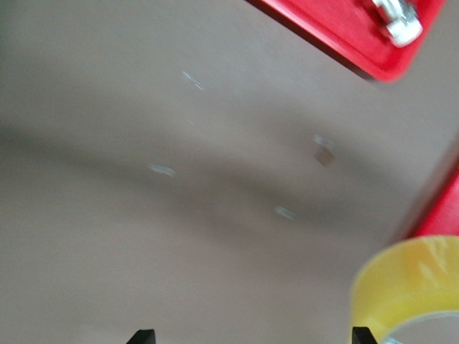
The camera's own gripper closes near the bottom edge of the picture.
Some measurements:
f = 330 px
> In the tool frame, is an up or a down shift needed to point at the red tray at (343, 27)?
For pointing at the red tray at (343, 27), the required vertical shift in the gripper's frame is up.
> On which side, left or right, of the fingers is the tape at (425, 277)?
The tape at (425, 277) is positioned to the gripper's right.
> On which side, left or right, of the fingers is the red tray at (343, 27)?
The red tray at (343, 27) is positioned to the gripper's right.
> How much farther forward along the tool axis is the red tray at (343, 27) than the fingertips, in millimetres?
Ignoring sideways offset, the red tray at (343, 27) is ahead of the fingertips along the tool axis by 320 millimetres.
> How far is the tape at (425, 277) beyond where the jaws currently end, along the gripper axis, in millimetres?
Moving straight along its axis, the tool tip reaches the level of the tape at (425, 277) after 96 millimetres.
